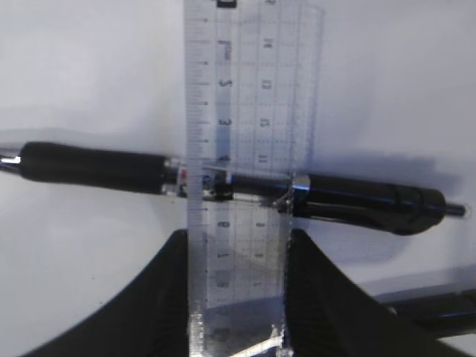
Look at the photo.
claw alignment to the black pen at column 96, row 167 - 0.039 metres left / 0.030 metres up
